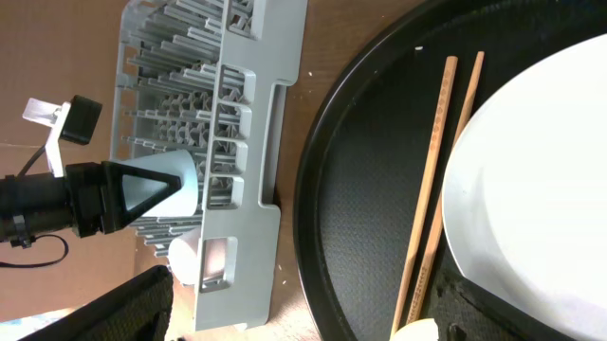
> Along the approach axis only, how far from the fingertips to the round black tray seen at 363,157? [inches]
About 8.2 in along the axis.
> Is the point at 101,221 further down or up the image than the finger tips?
In the image, the point at 101,221 appears further up.
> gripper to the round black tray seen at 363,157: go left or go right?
Right, no doubt.
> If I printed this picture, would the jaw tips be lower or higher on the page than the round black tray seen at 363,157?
The jaw tips are lower in the picture.
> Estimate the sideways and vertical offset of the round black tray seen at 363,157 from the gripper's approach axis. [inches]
Move 2.4 in to the right and 1.7 in down.
